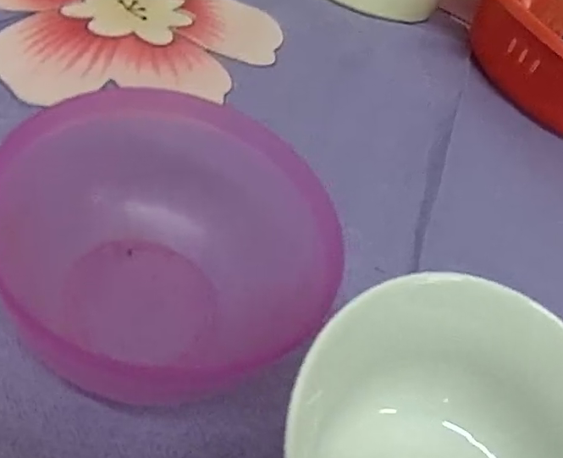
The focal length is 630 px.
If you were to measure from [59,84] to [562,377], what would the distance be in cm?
21.8

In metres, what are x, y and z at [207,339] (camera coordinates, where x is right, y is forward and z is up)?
(-0.023, 0.192, -0.033)

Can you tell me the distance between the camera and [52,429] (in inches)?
6.20

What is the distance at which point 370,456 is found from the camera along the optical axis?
6.24 inches

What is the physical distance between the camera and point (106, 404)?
0.17 metres

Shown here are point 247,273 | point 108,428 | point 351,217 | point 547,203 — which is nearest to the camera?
point 108,428

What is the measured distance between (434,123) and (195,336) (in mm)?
197

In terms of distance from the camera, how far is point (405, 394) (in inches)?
6.66

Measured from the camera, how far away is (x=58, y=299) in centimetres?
18.2

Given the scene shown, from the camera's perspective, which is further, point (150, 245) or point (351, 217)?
point (351, 217)

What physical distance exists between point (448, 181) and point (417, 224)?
4.3 centimetres

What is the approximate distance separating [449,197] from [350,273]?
8.3 cm

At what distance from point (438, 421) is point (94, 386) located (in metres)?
0.10

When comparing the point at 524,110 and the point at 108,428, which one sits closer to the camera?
the point at 108,428

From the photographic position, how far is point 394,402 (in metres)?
0.17

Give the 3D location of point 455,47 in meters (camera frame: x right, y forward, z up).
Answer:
(0.114, 0.414, 0.128)

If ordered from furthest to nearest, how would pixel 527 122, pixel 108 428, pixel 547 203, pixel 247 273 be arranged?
pixel 527 122 → pixel 547 203 → pixel 247 273 → pixel 108 428

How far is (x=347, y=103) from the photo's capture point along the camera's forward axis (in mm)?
311

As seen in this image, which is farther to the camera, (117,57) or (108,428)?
(117,57)

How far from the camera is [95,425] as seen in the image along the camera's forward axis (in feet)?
0.53

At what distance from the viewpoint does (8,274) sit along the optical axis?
0.14 meters

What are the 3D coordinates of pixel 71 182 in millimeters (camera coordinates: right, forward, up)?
(-65, 189, 16)

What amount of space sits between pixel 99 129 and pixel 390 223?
128 mm
